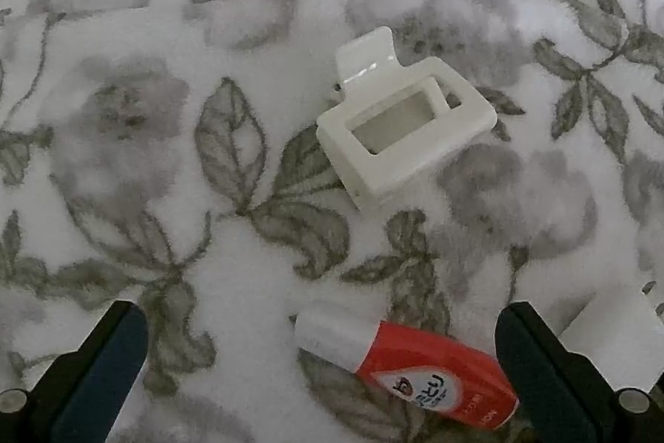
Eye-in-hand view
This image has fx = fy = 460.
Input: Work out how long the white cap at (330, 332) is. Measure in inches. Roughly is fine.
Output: close to 1 inch
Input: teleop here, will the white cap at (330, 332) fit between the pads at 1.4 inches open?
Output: yep
